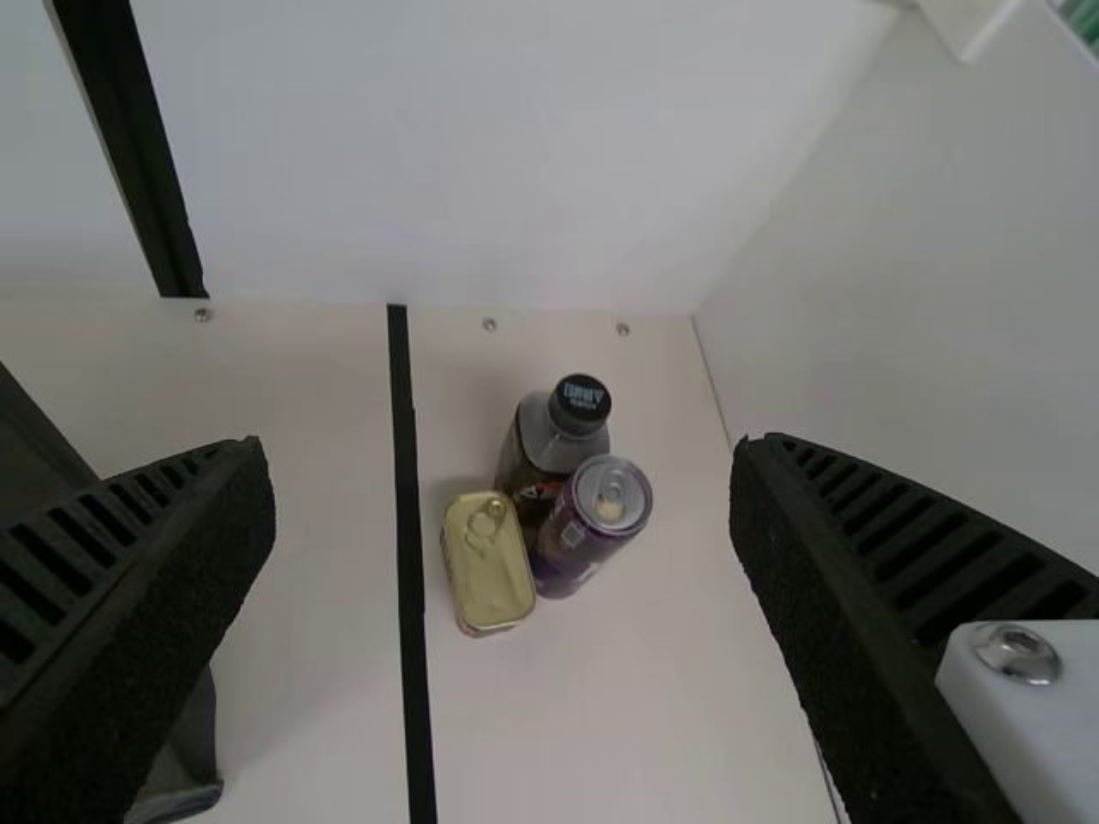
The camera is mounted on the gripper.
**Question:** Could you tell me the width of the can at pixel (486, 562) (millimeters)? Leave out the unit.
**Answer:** 60

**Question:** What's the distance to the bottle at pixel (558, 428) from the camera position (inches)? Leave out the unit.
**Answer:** 17.7

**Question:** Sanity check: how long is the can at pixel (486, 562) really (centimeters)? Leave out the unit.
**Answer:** 10.3

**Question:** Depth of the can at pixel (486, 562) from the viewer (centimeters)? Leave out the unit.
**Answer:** 49.7

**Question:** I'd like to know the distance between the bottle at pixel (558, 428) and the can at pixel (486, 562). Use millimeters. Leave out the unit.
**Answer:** 122

